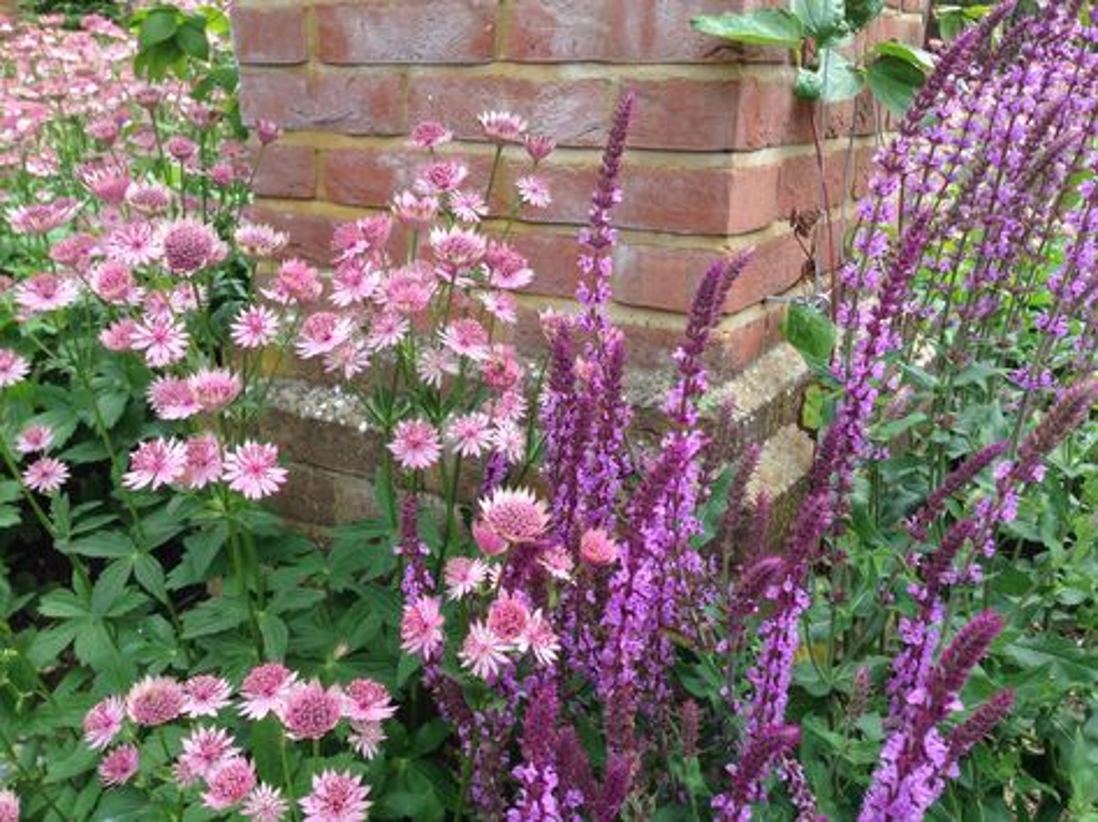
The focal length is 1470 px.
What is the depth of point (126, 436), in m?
1.27
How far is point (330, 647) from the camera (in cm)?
102.5
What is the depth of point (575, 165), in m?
1.08
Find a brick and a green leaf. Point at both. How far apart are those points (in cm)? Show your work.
Brick: at (661, 197), depth ≈ 105.6 cm
Green leaf: at (754, 28), depth ≈ 96.7 cm
Difference in the image plane ≈ 11.2 cm
Depth difference = 105.6 − 96.7 = 8.9 cm
Distance = √(difference in the image plane² + depth difference²) = √(11.2² + 8.9²) = 14.3 cm
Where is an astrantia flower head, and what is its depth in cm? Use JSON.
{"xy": [515, 515], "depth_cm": 82.0}
